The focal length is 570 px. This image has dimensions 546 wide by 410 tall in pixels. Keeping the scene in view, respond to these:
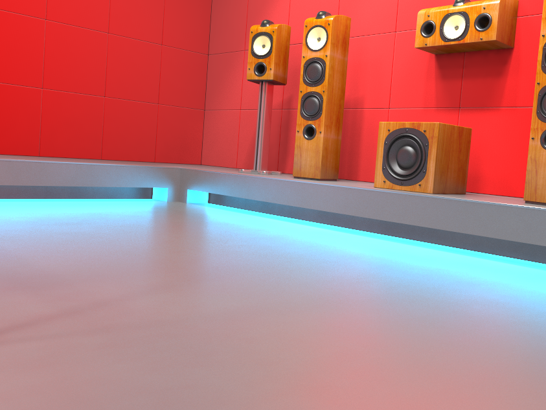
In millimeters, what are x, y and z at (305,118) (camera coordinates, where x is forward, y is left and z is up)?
(3589, -202, 540)

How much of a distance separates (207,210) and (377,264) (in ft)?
5.60

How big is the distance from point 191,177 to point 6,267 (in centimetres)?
241

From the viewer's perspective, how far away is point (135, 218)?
9.92ft

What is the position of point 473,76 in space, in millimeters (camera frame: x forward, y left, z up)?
(3383, -1180, 755)

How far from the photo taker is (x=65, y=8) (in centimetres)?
421

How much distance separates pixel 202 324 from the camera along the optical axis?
50.4 inches

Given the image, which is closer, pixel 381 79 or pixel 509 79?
pixel 509 79

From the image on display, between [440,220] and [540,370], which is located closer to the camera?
[540,370]

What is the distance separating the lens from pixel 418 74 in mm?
3649

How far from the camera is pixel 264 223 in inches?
128

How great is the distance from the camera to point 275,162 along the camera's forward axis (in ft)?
15.0

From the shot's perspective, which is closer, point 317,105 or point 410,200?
point 410,200

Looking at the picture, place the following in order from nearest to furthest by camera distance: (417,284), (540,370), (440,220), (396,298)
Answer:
(540,370), (396,298), (417,284), (440,220)

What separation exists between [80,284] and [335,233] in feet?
5.63

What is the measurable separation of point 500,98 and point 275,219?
4.81 feet

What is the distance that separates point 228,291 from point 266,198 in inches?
76.1

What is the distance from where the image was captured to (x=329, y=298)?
1613 millimetres

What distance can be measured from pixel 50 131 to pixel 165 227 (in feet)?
6.50

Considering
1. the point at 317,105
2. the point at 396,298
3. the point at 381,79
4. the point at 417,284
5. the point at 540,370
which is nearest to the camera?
the point at 540,370

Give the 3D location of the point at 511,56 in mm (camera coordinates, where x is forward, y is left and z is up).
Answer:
(3226, -1335, 835)

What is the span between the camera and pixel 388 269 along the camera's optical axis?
2.13 meters

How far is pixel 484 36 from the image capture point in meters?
3.09
